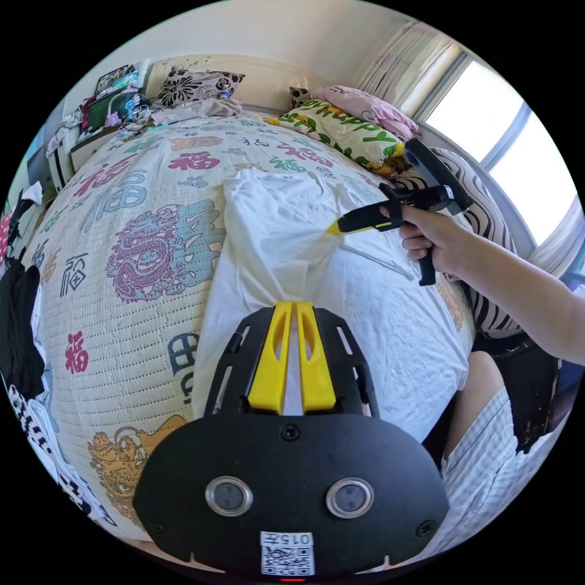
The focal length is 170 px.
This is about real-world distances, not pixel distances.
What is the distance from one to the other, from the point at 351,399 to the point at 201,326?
0.175m

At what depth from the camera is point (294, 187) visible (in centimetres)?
36.6

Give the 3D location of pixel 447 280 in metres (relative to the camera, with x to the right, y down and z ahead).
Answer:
(0.589, -0.072, 0.502)

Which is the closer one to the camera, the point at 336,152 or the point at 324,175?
the point at 324,175

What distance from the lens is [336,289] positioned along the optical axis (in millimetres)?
263

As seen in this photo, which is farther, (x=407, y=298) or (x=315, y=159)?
(x=315, y=159)

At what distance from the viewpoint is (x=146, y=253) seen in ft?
0.607

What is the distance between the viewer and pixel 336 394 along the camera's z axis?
6.3 cm

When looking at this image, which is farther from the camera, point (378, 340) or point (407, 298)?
point (407, 298)

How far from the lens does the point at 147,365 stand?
0.137 metres

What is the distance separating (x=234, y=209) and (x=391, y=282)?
0.325 metres

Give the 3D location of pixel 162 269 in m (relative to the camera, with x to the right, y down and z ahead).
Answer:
(-0.177, -0.039, 0.186)

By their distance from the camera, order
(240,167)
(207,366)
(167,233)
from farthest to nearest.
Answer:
(240,167), (167,233), (207,366)

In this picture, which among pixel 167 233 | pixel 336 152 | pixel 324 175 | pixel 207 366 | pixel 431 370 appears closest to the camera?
pixel 207 366

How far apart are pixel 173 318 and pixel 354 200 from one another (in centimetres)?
53.5

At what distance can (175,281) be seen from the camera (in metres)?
0.186

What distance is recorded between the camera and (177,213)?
231 millimetres

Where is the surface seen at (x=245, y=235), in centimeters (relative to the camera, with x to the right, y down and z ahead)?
(-7.1, -9.1, 23.2)

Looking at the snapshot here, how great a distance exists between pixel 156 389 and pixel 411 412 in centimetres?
37.1

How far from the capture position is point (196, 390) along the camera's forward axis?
14.1 centimetres

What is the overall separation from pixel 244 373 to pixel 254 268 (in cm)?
17.7

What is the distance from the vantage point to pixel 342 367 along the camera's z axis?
0.242ft

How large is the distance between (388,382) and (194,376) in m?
0.264
